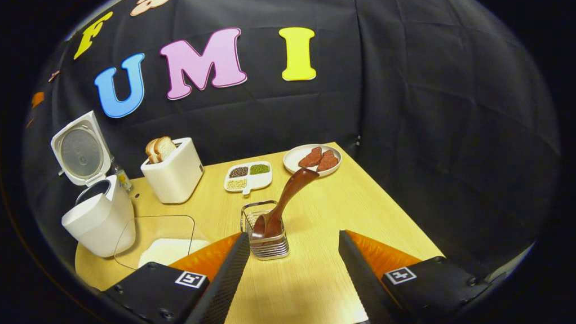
Determine whether the table at (324, 213) is positioned at a distance of less than 100cm from the camera. Return a boolean.

True

In this picture, how far from the camera is the white toaster at (173, 173)? In cm, please. Tell me briefly.

The camera sees the white toaster at (173, 173) at a depth of 45.8cm.

pixel (329, 178) or pixel (381, 78) nearer to camera
Tell me briefly.

From the camera's viewpoint, the closer of pixel (329, 178) and pixel (381, 78) is pixel (329, 178).

pixel (375, 75) further from lens than pixel (206, 230)
Return a boolean.

True

How far away does pixel (284, 154) sit from the point where this was shot? In cm, please. Tell me briefly.

Along the camera's viewing axis, pixel (284, 154) is 71.1cm out.

At what distance from the camera does pixel (380, 109) appear? In cm, please. Tell me briefly.

The range from the camera to pixel (380, 109) is 73.5cm.

Between the white toaster at (173, 173) and pixel (381, 78), how far is it? In cm, please. Tell me briefly.

The 3D distance between pixel (381, 78) and the white toaster at (173, 173) comes to 92.6cm.

